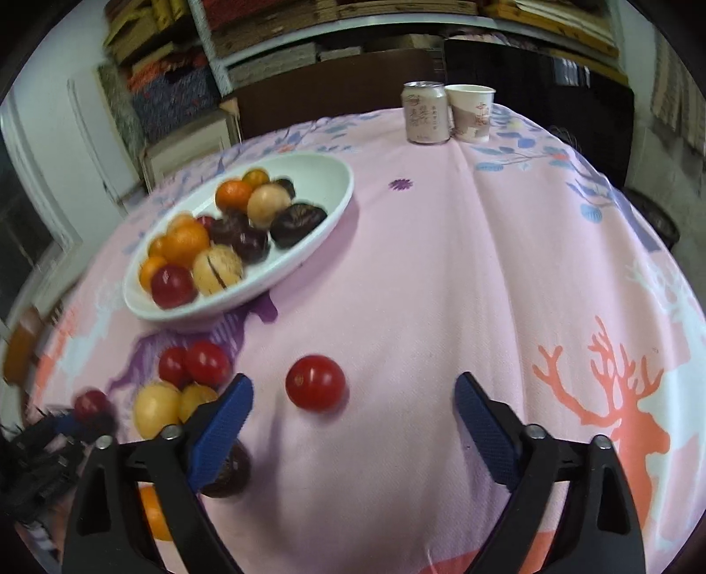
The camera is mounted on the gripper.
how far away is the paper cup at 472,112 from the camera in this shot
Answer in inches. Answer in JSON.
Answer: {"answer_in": 10.9}
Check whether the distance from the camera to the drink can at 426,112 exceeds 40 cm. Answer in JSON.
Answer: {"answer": false}
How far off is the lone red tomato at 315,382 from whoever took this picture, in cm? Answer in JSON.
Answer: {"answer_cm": 12.3}
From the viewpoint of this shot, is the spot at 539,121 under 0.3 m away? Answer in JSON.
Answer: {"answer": false}
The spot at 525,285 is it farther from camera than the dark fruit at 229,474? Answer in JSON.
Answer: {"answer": true}
